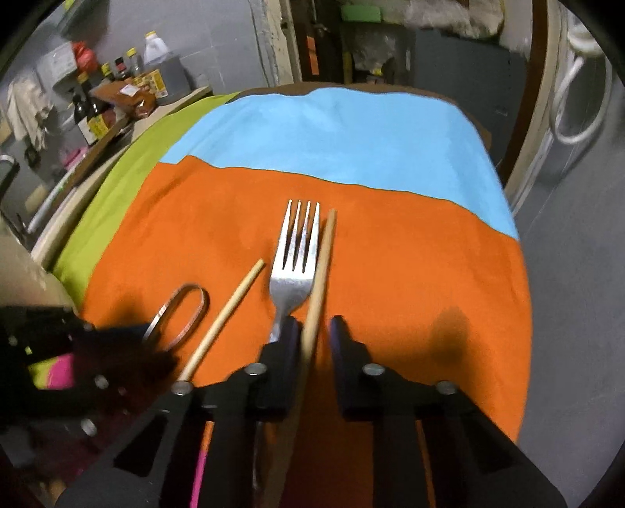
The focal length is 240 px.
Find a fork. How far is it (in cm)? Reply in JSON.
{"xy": [291, 276], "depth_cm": 13.5}
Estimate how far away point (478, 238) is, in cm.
12.8
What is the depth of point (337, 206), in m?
0.16
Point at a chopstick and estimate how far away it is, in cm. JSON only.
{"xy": [287, 431], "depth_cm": 8.8}
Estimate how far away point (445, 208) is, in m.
0.14
